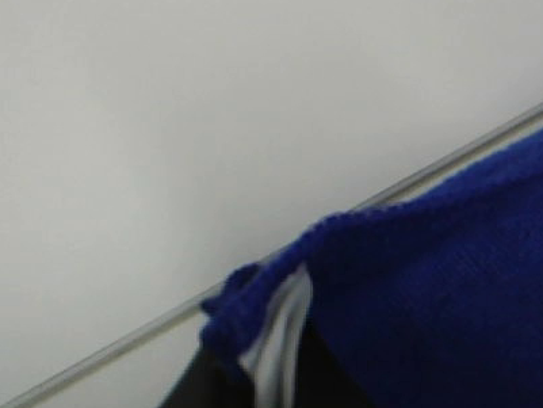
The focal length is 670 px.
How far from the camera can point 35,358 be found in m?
0.17

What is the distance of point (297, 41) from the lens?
0.664 ft

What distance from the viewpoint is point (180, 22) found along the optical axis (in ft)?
0.71

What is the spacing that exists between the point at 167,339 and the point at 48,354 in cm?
3.1

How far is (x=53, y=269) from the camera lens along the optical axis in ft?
0.59

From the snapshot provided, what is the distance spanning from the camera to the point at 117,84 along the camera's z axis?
20.8 centimetres

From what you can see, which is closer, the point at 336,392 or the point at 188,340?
the point at 336,392

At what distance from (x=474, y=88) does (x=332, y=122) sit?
0.04 m

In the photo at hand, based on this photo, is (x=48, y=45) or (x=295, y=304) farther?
(x=48, y=45)

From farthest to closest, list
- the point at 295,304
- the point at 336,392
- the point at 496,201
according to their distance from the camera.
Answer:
the point at 496,201 → the point at 295,304 → the point at 336,392

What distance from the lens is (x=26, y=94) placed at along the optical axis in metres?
0.21

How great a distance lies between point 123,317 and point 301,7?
0.11 meters

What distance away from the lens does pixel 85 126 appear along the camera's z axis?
7.97 inches

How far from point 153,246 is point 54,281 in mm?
28

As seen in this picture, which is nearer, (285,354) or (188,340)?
(285,354)

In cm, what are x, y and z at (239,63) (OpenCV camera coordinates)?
(-1.0, -4.3, 20.3)

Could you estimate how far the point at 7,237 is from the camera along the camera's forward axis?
0.19 meters

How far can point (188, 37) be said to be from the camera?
0.696 ft

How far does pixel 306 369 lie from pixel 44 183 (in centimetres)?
12.7

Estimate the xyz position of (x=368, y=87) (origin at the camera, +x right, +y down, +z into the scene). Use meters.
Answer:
(0.028, -0.033, 0.189)

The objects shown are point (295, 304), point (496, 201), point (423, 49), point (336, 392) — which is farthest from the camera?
point (423, 49)

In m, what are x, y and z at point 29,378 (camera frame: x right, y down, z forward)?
(-0.060, 0.043, 0.167)

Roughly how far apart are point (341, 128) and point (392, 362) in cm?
6.5
